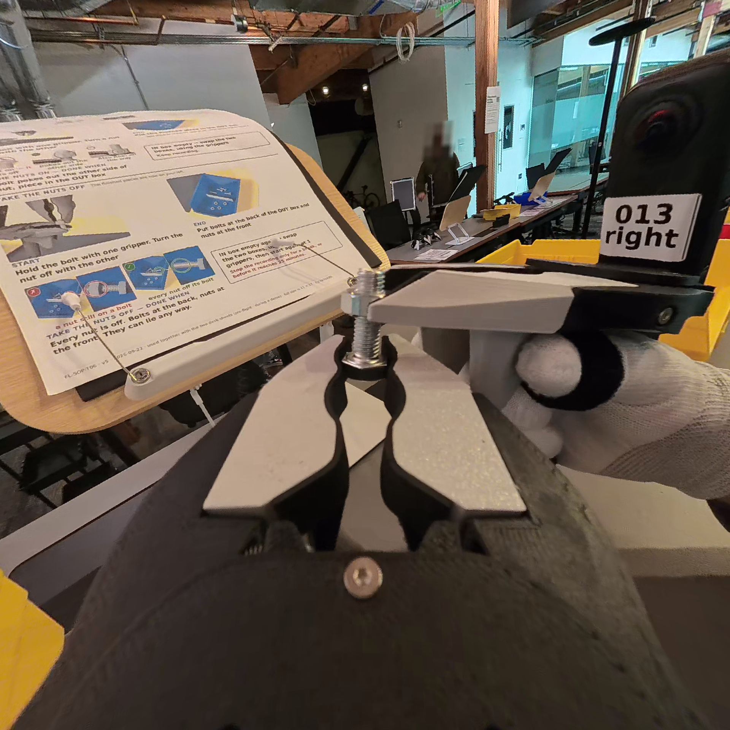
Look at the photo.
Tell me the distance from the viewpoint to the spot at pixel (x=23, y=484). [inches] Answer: Around 60.1 inches.
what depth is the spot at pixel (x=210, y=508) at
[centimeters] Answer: Somewhere near 6.3 centimeters.
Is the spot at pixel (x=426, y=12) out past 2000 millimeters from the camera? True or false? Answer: True.
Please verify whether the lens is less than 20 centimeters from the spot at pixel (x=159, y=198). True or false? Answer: False.
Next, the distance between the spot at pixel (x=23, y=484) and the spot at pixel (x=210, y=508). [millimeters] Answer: That's roughly 2295 millimeters.
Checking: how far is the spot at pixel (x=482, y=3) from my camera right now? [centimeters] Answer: Roughly 317.7 centimeters.
